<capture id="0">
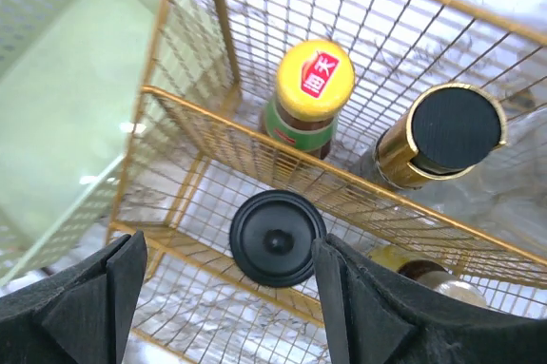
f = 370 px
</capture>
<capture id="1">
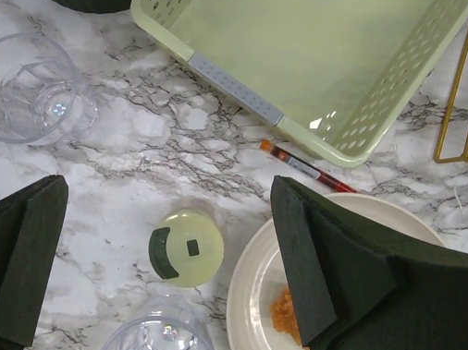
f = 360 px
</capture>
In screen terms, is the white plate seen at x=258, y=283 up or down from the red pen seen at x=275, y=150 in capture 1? Down.
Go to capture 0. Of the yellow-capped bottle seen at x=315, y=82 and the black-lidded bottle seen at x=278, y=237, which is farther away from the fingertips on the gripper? The yellow-capped bottle.
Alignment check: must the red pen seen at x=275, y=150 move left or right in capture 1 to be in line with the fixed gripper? Left.
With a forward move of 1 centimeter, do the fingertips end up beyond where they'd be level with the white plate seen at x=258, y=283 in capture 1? No.
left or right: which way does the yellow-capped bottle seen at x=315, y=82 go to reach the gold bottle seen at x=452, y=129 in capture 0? Right.
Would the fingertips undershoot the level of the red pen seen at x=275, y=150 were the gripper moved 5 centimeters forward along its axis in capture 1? Yes.
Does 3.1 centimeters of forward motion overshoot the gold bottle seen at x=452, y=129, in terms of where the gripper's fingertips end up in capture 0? No.
